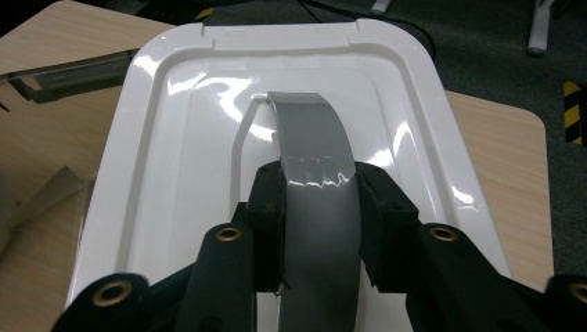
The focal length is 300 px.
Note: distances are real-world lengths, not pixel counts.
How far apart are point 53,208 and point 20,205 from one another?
0.037m

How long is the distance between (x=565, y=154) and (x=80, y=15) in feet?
4.897

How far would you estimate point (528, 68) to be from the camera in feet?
4.368

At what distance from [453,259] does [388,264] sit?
0.060ft

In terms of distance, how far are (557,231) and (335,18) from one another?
4.289ft

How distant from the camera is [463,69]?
1334 millimetres

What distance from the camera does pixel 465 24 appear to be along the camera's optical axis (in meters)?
1.511

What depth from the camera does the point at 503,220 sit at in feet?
0.987

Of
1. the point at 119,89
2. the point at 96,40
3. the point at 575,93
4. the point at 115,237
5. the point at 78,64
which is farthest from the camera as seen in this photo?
the point at 575,93

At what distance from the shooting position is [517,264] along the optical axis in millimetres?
277

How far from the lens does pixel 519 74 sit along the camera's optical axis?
131.1 cm

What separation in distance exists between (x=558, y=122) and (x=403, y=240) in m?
1.499

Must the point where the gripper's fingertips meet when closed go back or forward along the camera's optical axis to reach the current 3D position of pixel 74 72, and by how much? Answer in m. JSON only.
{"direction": "forward", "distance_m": 0.137}

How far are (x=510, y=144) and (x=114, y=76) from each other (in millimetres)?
426

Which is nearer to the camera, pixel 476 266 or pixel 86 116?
pixel 476 266

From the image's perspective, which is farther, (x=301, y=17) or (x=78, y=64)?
(x=301, y=17)

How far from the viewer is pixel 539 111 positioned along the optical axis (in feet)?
3.933

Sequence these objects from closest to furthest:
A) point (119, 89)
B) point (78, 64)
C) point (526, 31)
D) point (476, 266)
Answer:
point (476, 266)
point (78, 64)
point (119, 89)
point (526, 31)

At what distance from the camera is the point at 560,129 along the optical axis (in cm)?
114.6

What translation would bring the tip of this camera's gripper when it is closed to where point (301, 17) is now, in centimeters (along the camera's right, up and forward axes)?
(3.8, 79.6, 146.1)

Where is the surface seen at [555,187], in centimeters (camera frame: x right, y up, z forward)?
(90.0, -7.0, 101.7)

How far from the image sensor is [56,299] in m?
0.272

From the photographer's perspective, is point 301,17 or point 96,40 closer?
point 96,40

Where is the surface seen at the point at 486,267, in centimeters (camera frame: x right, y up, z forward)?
(4.0, -2.1, 6.1)

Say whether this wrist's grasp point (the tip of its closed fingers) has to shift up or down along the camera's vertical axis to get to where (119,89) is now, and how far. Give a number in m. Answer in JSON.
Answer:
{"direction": "up", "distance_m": 0.080}

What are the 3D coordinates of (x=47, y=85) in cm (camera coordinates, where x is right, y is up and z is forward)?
(-20.5, 6.9, 25.0)

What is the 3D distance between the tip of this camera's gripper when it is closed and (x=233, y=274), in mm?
59
